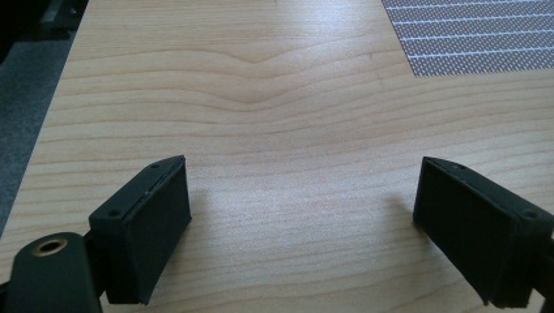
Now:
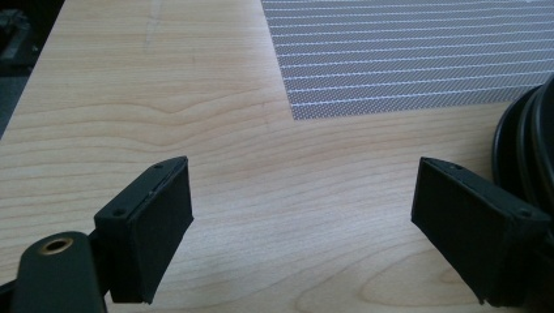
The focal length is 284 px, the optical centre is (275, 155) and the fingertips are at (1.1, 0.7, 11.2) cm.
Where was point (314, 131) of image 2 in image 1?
[444, 91]
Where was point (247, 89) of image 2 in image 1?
[348, 35]
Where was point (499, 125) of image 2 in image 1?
out of view
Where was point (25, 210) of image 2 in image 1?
[89, 178]
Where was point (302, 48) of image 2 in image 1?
out of view
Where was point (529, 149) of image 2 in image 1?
out of view
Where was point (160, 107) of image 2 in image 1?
[240, 55]
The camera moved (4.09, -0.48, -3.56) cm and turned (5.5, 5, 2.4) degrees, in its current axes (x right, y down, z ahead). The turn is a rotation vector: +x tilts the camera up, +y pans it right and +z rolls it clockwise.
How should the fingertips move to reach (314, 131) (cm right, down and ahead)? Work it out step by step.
Match in image 1: (444, 91)
Lens distortion: small
Corrected for the turn = (444, 91) rotated by (-5.5, -5, -2.4) degrees = (407, 115)
Shift in x = 407 − 314 = 93 px
Pixels from centre = 407 − 275 = 132 px
Depth = (focal length × move right − pixels from centre × move ahead) / shift = (284 × 4.09 − 132 × (-3.56)) / 93 = (1161.56 − (-469.92)) / 93 = 1631.48 / 93 = 17.5 cm
Right of the camera = (x − centre x) × depth / focal length = (314 − 275) × 17.5 / 284 = 2.4 cm
Down from the camera = (y − centre y) × depth / focal length = (131 − 155) × 17.5 / 284 = -1.5 cm
From the fingertips = (right, down, depth) − fingertips = (2.4, -1.5, 17.5) − (1.1, 0.7, 11.2) = (1.3, -2.2, 6.3) cm
Would the fingertips close on that exact spot? no
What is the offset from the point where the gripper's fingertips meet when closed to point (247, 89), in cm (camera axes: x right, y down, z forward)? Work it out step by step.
Match in image 1: (348, 35)
Lens distortion: small
Corrected for the turn = (348, 35) rotated by (-5.5, -5, -2.4) degrees = (316, 65)
Shift in x = 316 − 247 = 69 px
Pixels from centre = 316 − 275 = 41 px
Depth = (focal length × move right − pixels from centre × move ahead) / shift = (284 × 4.09 − 41 × (-3.56)) / 69 = (1161.56 − (-145.96)) / 69 = 1307.52 / 69 = 18.9 cm
Right of the camera = (x − centre x) × depth / focal length = (247 − 275) × 18.9 / 284 = -1.9 cm
Down from the camera = (y − centre y) × depth / focal length = (89 − 155) × 18.9 / 284 = -4.4 cm
From the fingertips = (right, down, depth) − fingertips = (-1.9, -4.4, 18.9) − (1.1, 0.7, 11.2) = (-3.0, -5.1, 7.7) cm
Would the fingertips close on that exact spot? no
